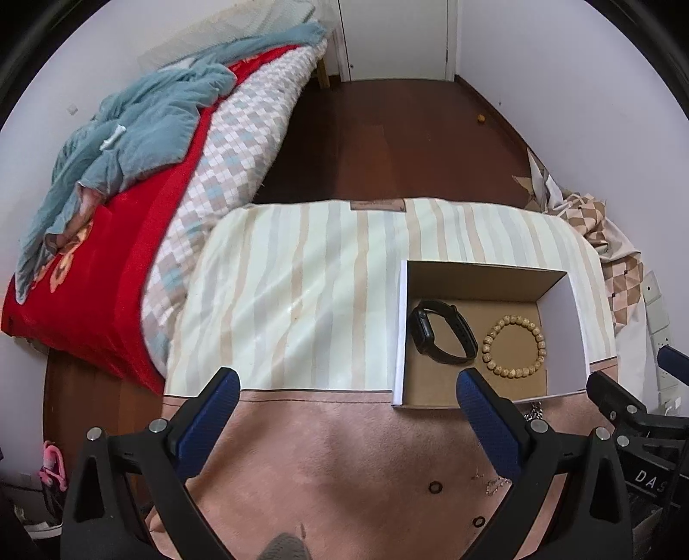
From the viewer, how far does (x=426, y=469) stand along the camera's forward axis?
19.9 cm

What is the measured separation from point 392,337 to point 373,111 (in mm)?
1537

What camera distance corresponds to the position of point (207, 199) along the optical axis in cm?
37.9

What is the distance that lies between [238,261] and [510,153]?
1411mm

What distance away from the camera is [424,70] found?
4.889 ft

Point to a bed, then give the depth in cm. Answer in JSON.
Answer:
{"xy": [128, 194], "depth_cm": 39.3}

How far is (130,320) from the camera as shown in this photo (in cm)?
26.0

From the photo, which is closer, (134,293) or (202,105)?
(134,293)

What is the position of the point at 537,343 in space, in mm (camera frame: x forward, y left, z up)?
(232, -212, -56)

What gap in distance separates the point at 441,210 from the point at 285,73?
86.0 cm

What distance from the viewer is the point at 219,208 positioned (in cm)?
38.7

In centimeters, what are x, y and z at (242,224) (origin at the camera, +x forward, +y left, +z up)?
(34.7, 14.7, 9.6)

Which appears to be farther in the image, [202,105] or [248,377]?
[202,105]

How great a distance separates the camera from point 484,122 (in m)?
1.190

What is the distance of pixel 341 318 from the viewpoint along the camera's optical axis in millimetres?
265

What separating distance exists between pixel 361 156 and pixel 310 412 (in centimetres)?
113.0

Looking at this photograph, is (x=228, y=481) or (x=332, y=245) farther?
(x=332, y=245)

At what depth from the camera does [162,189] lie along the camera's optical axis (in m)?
0.361

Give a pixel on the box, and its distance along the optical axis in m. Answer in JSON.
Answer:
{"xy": [403, 335], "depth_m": 0.190}
